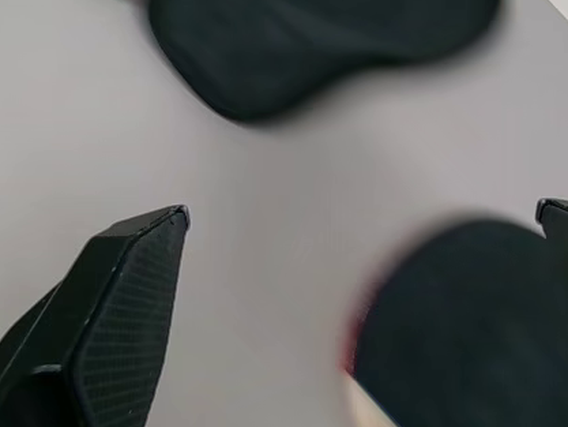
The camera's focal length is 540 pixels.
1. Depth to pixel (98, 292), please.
7.1 cm.
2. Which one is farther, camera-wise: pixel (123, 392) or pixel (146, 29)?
Pixel (146, 29).
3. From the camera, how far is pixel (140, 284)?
8.2 cm.
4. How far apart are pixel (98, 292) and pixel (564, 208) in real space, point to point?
8.0 cm.
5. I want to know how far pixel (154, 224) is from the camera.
9.1 cm.
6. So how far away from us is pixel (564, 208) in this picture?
9.6 cm.
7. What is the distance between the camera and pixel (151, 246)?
8.7 cm.
